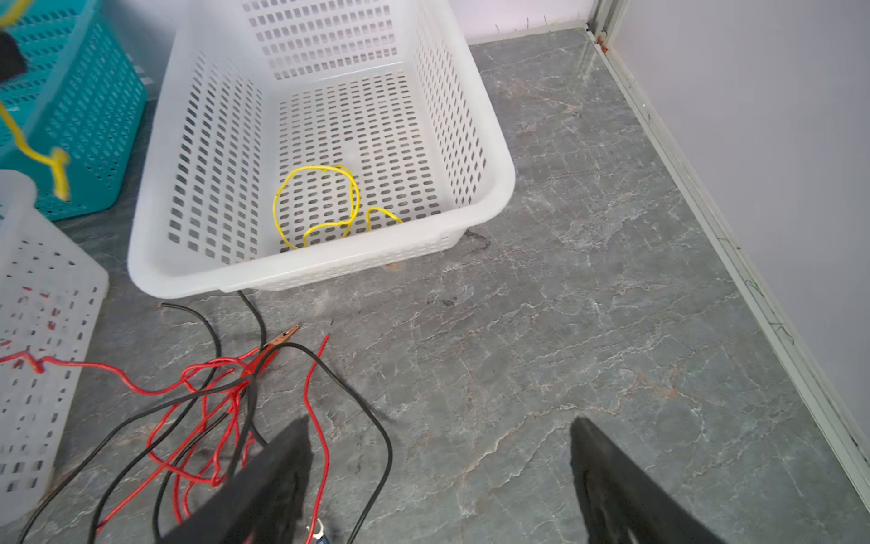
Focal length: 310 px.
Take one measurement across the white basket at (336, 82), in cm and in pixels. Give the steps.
Actual size ≈ 27.2 cm
Edge pixels: (149, 148), (507, 148)
Apparent size = 507 − 149 = 358 px
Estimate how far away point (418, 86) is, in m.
0.386
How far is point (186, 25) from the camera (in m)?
0.305
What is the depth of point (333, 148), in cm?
36.0
